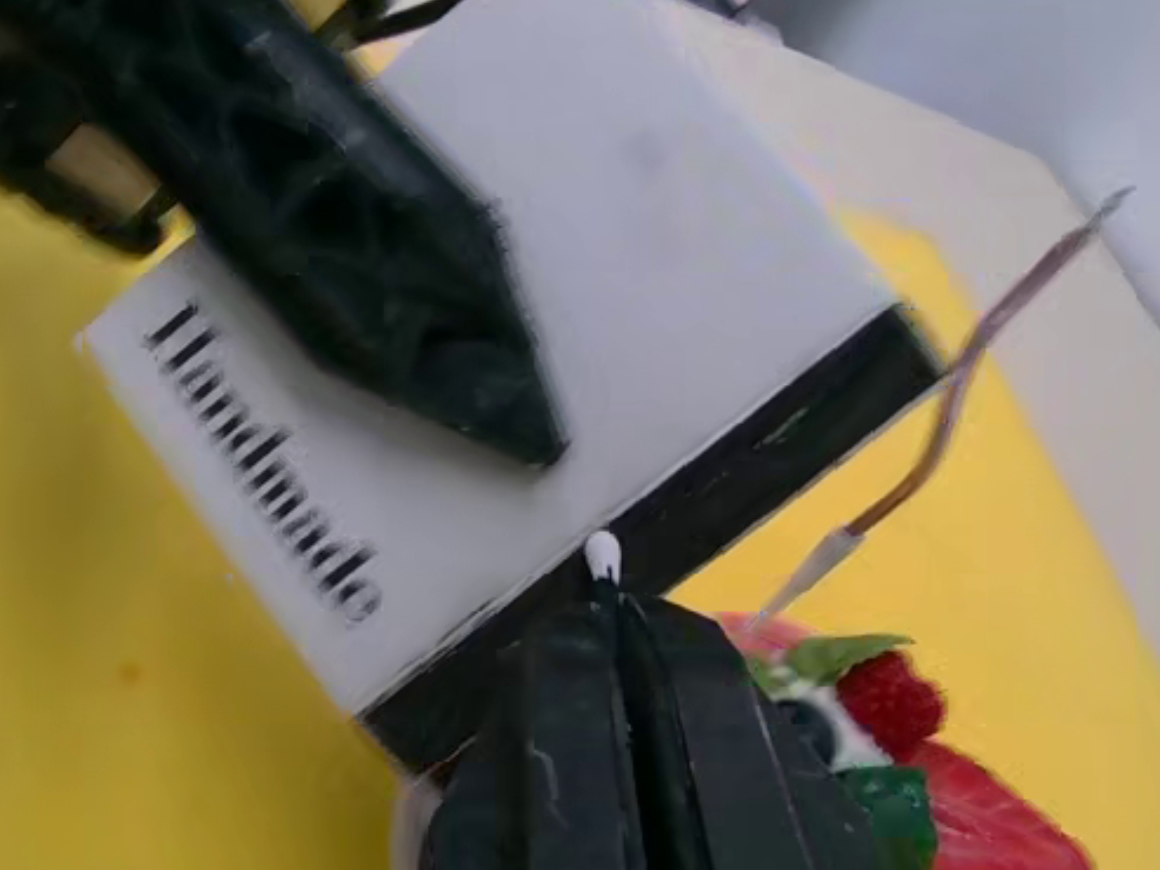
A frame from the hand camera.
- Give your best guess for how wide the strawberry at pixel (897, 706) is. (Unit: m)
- About 0.017 m, judging by the image.
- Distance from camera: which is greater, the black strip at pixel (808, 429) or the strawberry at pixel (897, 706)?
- That's the strawberry.
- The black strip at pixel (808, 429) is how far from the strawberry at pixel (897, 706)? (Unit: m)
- About 0.075 m.
